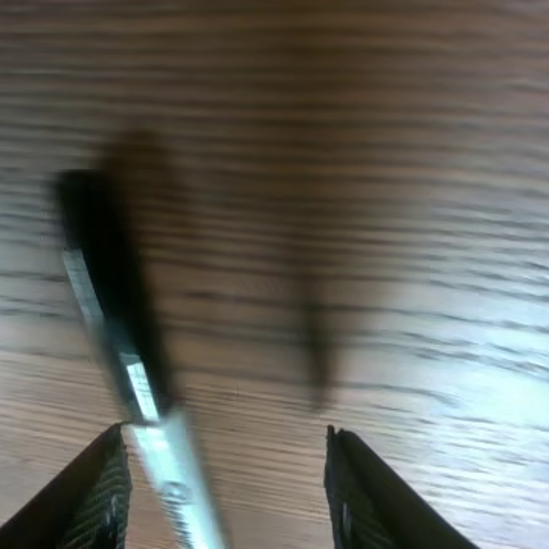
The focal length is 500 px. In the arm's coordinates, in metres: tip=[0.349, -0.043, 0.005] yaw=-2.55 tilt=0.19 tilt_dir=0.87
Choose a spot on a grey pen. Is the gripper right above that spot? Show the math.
Grey pen: pixel (101, 258)
Where the gripper would land: (243, 396)
Offset right in the picture ≈ -0.027 m
Offset up in the picture ≈ 0.034 m
Picture right, in the arm's axes = (cos(yaw), sin(yaw)) = (cos(-2.55), sin(-2.55)) = (-0.830, -0.558)
Picture up, in the arm's axes = (-sin(yaw), cos(yaw)) = (0.558, -0.830)
Move = offset right × picture right + offset up × picture up = -0.027 × (-0.830, -0.558) + 0.034 × (0.558, -0.830) = (0.041, -0.013) m
New position = tip + move = (0.349, -0.043) + (0.041, -0.013) = (0.390, -0.056) m
Distance to move = √(0.041² + (-0.013)²) = 0.043 m
Lined up (within 0.02 m)? 0.043 ≥ 0.02, so no
